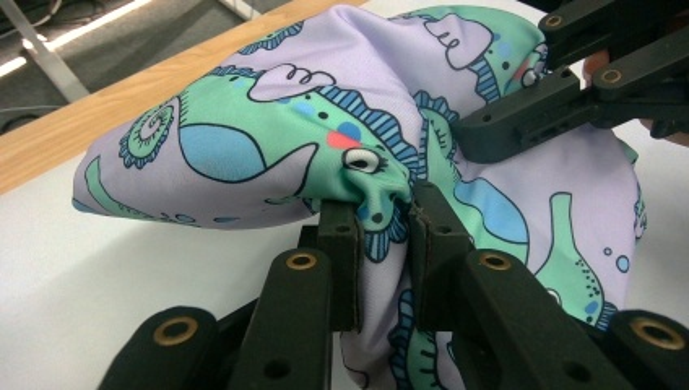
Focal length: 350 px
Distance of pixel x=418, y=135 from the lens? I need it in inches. 3.8
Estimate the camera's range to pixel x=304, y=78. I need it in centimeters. 9.4
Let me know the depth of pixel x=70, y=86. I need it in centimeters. 121.1
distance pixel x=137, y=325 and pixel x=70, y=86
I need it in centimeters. 135.8
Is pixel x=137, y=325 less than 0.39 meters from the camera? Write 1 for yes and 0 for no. 1
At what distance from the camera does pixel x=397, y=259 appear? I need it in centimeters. 8.6
